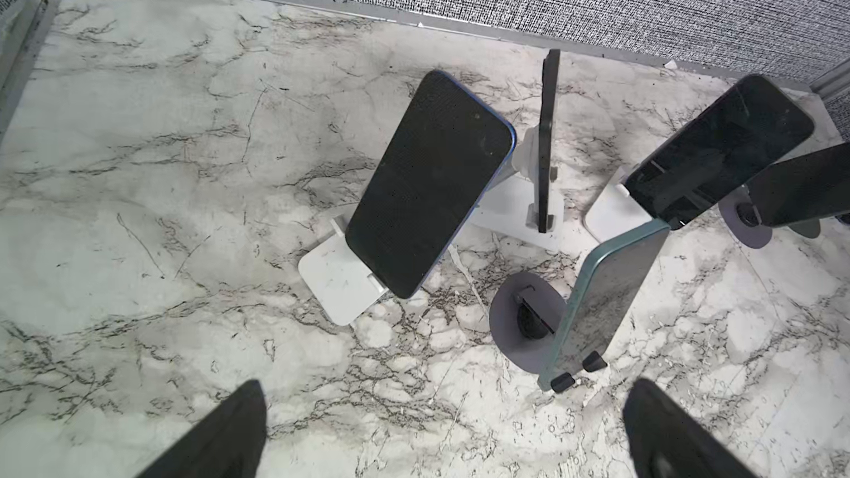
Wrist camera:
Which half of a non-mirrored copy of this photo contains the blue-edged phone at pixel <619, 261>, right or left?
[A] left
[B] right
B
If I nudge the blue-edged phone at pixel <619, 261> horizontally to increase its separation from the gripper, does it move right or left?
[A] left
[B] right
B
